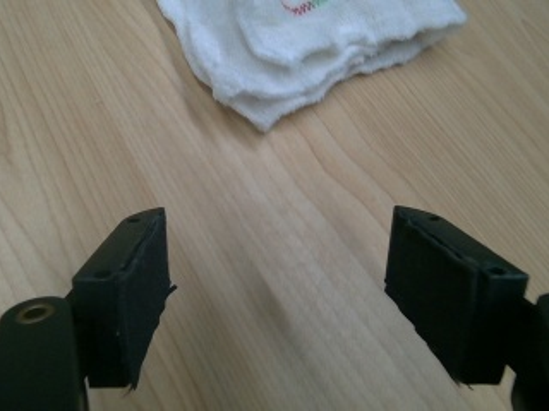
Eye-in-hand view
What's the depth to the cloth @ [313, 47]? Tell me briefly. Approximately 160 mm.
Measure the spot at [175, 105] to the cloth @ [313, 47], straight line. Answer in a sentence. It comes to 63 mm.
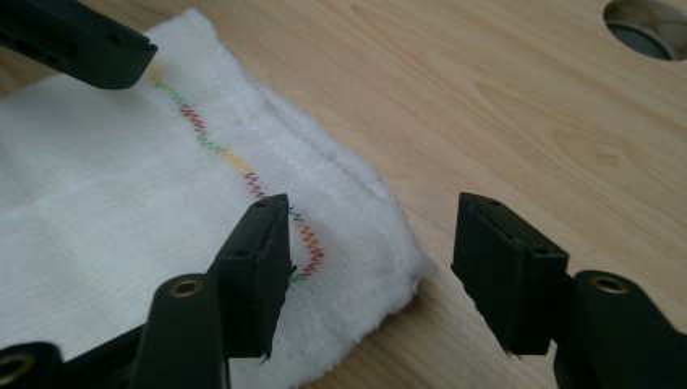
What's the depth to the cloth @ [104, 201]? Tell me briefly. Approximately 121 mm.
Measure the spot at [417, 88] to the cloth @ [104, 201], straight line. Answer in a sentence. It comes to 132 mm.
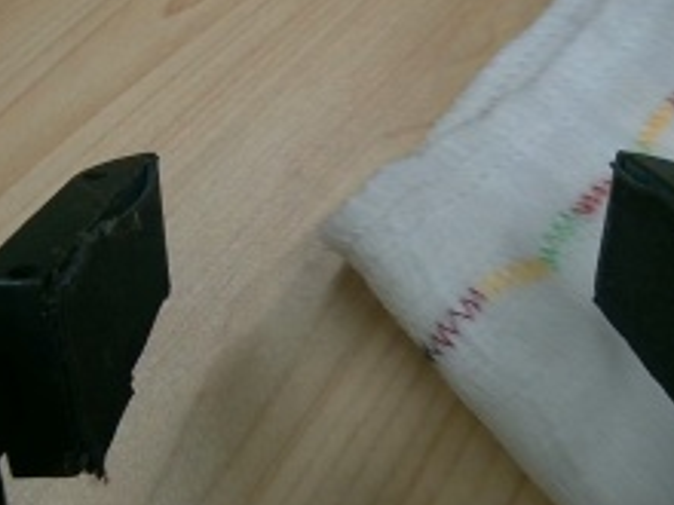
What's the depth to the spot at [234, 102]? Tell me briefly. Approximately 148 mm.
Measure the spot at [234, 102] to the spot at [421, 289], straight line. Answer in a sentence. It comes to 69 mm.
